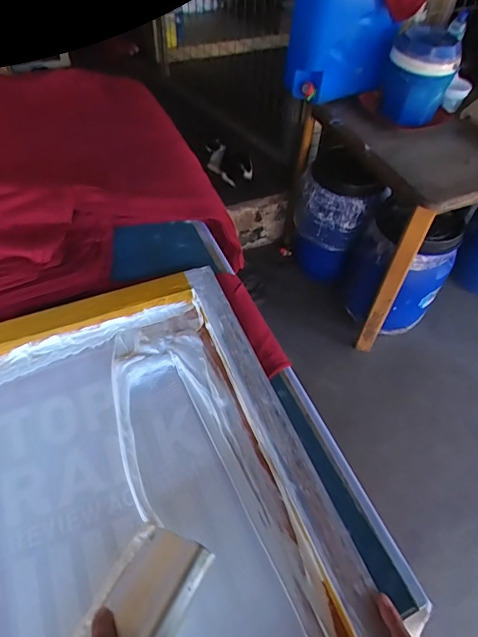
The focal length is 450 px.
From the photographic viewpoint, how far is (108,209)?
757mm

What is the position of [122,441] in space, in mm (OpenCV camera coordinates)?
(-147, 154, 559)

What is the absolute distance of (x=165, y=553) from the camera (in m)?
0.42

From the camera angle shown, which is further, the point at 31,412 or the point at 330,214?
the point at 330,214

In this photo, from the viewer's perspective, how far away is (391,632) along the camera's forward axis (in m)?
0.42

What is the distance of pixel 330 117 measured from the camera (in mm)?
1368

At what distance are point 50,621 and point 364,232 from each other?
1.42 metres

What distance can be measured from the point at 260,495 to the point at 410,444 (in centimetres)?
140.8

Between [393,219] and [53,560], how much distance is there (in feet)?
4.13

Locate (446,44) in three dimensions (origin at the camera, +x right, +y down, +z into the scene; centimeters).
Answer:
(54.7, -72.4, 117.2)

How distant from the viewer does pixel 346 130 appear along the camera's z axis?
1.34 metres

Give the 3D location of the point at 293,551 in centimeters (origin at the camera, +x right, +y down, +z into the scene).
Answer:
(6.1, 26.1, 49.7)

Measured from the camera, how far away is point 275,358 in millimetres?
650

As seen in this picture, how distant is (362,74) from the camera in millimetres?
1328

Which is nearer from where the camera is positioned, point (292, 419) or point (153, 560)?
point (153, 560)

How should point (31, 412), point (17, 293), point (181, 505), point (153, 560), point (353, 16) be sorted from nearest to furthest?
point (153, 560) → point (181, 505) → point (31, 412) → point (17, 293) → point (353, 16)

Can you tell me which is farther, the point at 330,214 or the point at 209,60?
the point at 209,60

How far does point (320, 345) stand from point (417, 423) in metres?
0.48

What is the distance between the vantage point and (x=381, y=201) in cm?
151.1

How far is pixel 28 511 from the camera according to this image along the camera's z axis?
0.51 metres

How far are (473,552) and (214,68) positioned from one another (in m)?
2.19

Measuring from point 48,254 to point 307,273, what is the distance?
1347 mm

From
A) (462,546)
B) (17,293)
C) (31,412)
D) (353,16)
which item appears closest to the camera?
(31,412)
